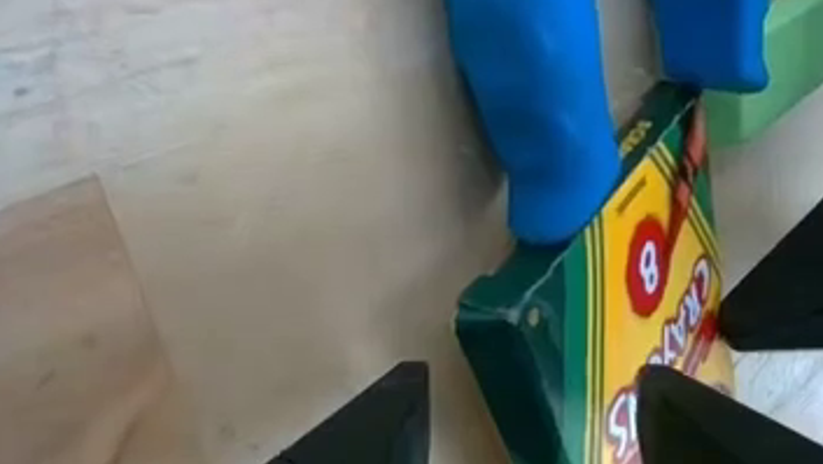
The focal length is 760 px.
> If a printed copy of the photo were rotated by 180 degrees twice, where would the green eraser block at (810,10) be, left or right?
right
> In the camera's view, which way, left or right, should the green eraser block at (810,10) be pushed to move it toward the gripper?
left
